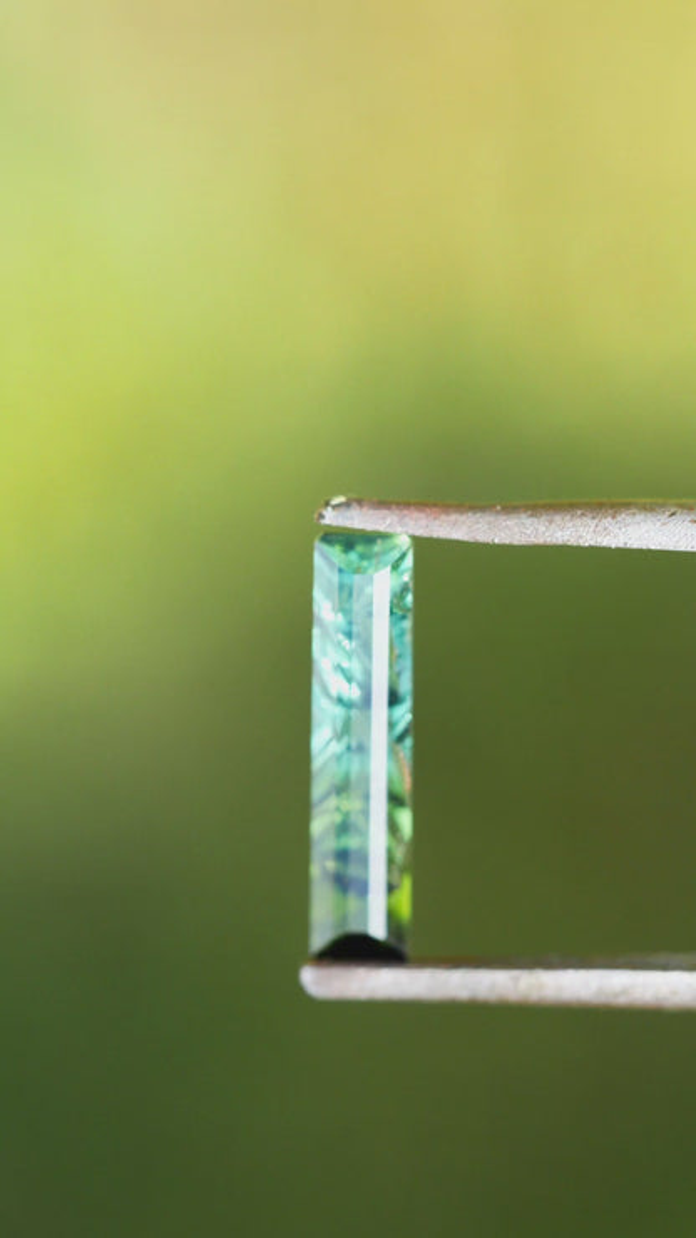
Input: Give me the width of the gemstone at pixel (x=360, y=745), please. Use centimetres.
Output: 0.3cm
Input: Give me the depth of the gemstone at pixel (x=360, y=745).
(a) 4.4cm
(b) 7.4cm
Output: b
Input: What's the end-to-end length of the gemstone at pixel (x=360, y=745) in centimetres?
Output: 1.5cm
